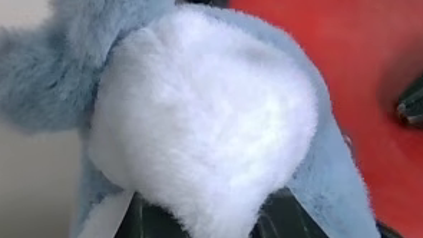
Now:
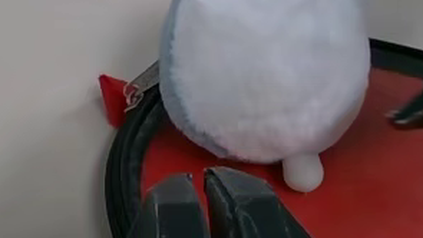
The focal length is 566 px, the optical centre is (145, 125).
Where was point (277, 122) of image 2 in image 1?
moved
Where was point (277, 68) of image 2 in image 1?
moved
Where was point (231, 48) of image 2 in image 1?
moved
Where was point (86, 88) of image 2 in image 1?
out of view
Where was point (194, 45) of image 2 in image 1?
moved
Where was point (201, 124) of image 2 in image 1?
moved
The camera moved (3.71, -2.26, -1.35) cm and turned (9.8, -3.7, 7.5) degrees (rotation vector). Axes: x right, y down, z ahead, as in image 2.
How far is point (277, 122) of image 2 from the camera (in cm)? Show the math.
Match in image 1: it moved, so can't triangulate
Estimated depth ≈ 18.6 cm
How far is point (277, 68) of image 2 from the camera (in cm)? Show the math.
Match in image 1: it moved, so can't triangulate
Estimated depth ≈ 17.9 cm
